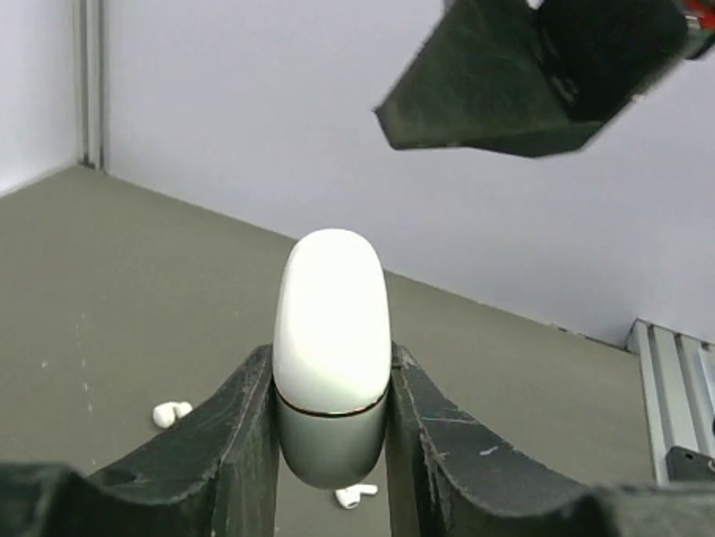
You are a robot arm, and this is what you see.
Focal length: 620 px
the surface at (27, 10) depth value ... 26 inches
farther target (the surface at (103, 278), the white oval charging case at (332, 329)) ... the surface at (103, 278)
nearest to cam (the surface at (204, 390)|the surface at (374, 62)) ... the surface at (204, 390)
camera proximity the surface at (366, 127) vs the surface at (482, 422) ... the surface at (482, 422)
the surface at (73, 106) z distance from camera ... 31 inches
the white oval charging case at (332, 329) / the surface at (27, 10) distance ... 29 inches
